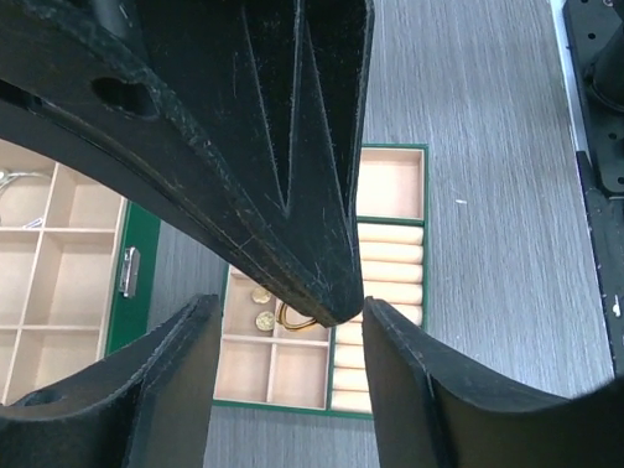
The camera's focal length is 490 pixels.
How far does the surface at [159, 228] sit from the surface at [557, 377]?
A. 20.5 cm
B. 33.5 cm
B.
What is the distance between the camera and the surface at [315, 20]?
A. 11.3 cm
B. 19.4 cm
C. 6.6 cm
A.
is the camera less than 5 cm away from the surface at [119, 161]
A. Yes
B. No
B.
